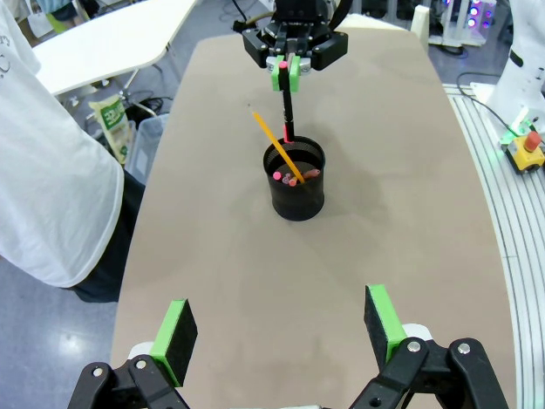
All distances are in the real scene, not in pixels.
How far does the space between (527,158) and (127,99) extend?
7.927ft

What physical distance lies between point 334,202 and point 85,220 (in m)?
0.497

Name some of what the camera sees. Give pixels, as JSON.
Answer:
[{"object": "yellow pencil", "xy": [274, 139]}]

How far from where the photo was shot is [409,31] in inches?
28.47

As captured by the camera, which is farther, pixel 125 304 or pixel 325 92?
pixel 325 92

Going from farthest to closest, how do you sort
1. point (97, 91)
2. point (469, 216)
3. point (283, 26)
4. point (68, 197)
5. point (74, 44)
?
point (97, 91) > point (74, 44) > point (68, 197) > point (469, 216) > point (283, 26)

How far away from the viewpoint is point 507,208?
0.574m

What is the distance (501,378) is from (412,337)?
40.2 centimetres

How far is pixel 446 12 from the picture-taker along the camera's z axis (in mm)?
2016

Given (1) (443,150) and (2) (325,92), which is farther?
(2) (325,92)

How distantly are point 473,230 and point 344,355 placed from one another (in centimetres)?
27.9

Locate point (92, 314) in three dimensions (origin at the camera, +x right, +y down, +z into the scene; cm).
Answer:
(-95.8, 57.7, 142.3)

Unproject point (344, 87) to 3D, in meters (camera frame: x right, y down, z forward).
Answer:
(0.149, -0.246, 0.623)

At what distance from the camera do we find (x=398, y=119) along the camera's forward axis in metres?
0.560

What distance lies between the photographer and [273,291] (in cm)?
43.1

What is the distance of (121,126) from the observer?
176.2 centimetres

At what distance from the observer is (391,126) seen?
0.553m

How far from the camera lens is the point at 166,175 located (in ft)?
1.844
